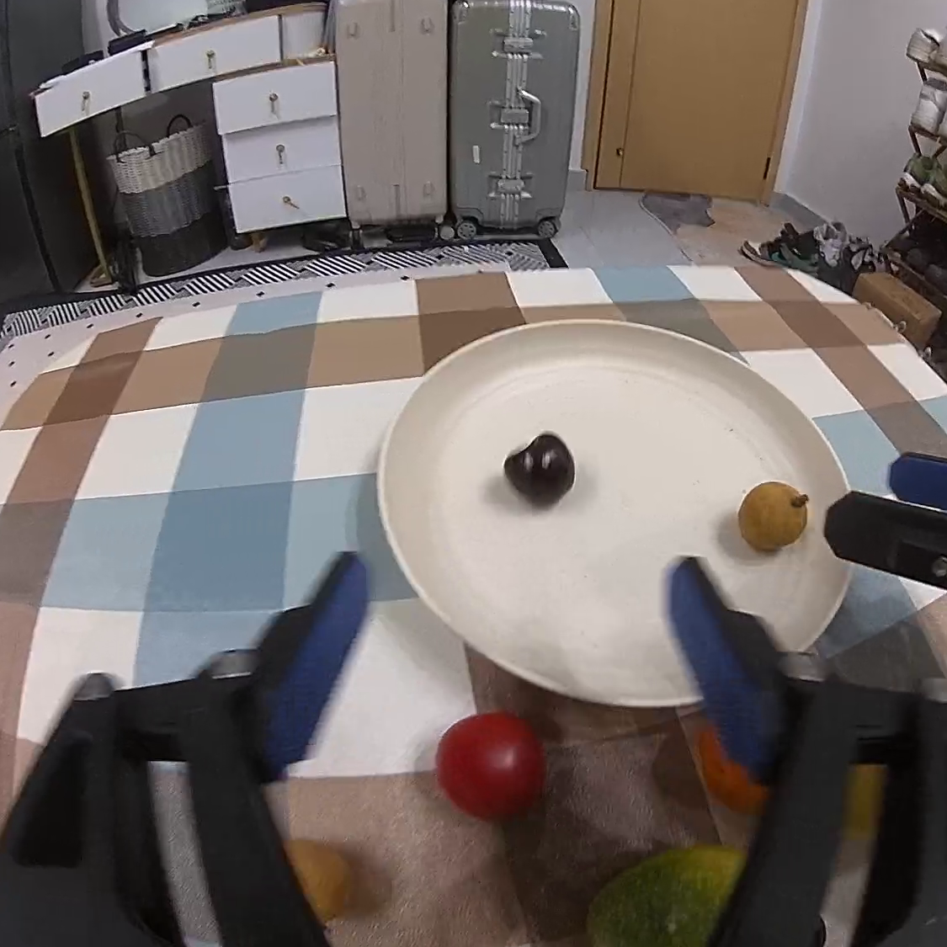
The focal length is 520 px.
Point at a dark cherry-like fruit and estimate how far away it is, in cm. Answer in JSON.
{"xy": [541, 467], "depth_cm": 19.4}
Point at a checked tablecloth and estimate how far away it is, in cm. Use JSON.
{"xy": [195, 436], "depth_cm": 22.9}
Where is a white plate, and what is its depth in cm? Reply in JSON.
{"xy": [615, 638], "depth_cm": 16.7}
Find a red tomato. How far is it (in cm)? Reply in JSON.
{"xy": [491, 766], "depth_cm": 11.3}
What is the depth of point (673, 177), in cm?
194.4
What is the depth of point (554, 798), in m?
0.127
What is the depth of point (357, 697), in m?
0.148
